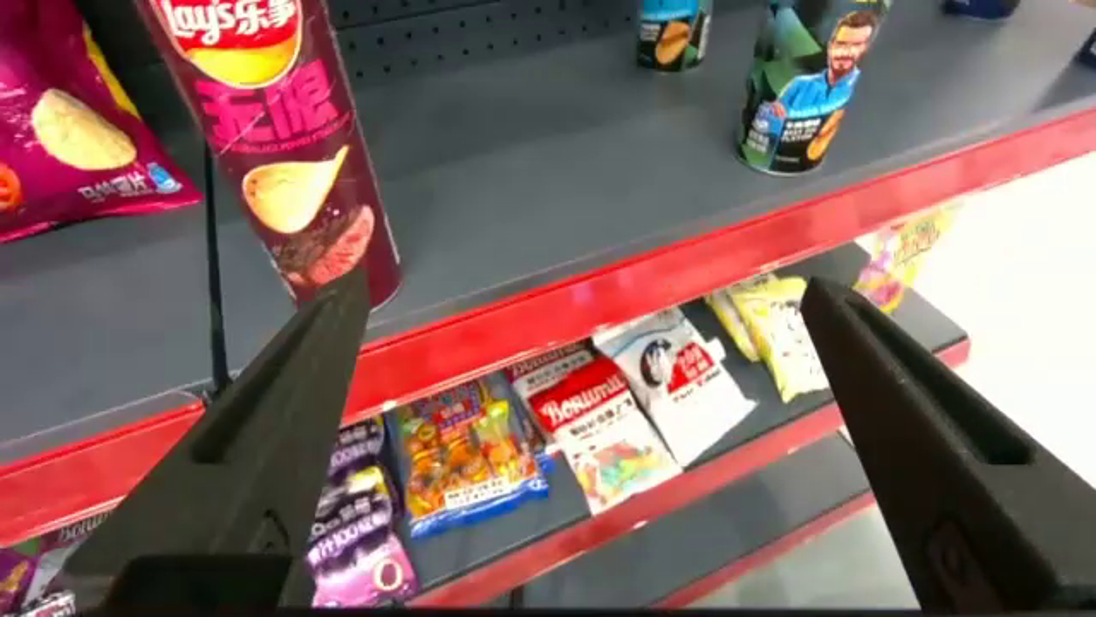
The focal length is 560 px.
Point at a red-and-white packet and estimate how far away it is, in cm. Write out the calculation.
Location: (588, 412)
Opposite edges: (569, 375), (637, 492)
Span in pixels = sqrt((637 - 569)^2 + (492 - 375)^2) = 135 px
True span: about 16.5 cm
Distance = focal length * true span / span in pixels = 560 * 16.5 / 135 = 68.4 cm
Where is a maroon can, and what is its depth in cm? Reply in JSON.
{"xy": [249, 50], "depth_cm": 20.0}
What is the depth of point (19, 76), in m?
0.325
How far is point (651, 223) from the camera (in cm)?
35.3
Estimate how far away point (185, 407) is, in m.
0.272
